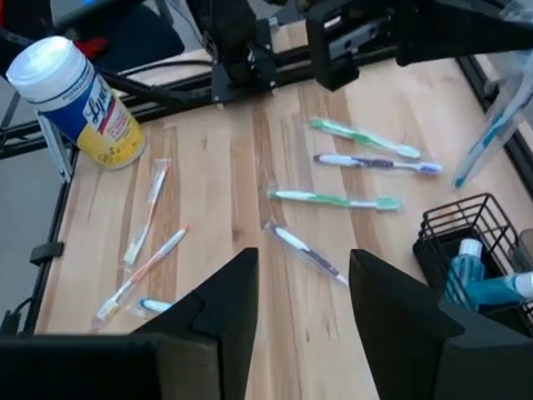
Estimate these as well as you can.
**If the image were cropped to keep only x >= width / 2, would the white-lidded yellow-blue canister be cut out?**
yes

**If a printed copy of the photo were rotated by 180 degrees twice, where would the basket located at (475, 222) be, right or left?**
right

**Suppose a robot must pull the basket located at (475, 222), not push it, so it ends up further off-centre in the image. Which side of the basket located at (475, 222) should the gripper hold, right or left?**
right

**Would the white-lidded yellow-blue canister survive a crop that discards the right half of the image?**
yes

